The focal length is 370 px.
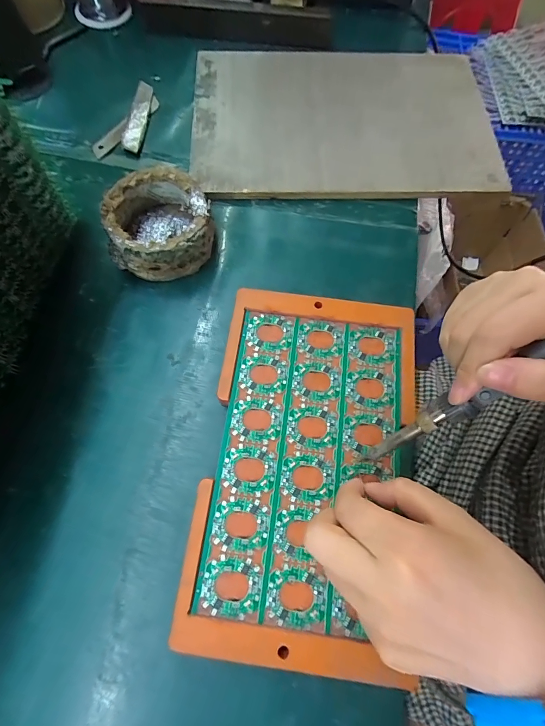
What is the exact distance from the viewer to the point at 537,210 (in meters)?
0.981

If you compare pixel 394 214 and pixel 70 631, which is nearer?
pixel 70 631

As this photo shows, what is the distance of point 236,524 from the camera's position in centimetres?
23.4

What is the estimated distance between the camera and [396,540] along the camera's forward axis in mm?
168

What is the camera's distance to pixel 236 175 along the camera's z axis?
1.117 feet

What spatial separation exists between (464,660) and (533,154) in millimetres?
1078

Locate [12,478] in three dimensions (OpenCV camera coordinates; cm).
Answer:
(-17.5, 7.8, 24.7)

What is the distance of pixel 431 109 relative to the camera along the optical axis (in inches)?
15.43

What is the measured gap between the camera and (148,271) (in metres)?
0.295

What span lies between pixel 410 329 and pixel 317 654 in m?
0.220

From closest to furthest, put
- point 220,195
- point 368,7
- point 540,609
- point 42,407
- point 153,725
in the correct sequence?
1. point 540,609
2. point 153,725
3. point 42,407
4. point 220,195
5. point 368,7

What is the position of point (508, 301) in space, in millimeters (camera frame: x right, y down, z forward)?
(121, -32, 188)

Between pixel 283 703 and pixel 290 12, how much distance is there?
1.965 ft

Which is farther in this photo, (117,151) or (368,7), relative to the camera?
(368,7)

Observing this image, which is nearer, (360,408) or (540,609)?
(540,609)

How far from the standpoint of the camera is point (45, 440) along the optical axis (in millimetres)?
259

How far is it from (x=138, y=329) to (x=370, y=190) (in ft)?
0.795

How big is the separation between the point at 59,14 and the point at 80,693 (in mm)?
632

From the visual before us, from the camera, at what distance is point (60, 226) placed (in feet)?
0.980

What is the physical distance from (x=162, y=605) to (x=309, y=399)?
0.161m

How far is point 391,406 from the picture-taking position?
0.263m

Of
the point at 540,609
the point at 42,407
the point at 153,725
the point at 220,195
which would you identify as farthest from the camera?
the point at 220,195

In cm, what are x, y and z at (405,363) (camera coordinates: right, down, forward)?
(10.0, 0.0, 27.5)
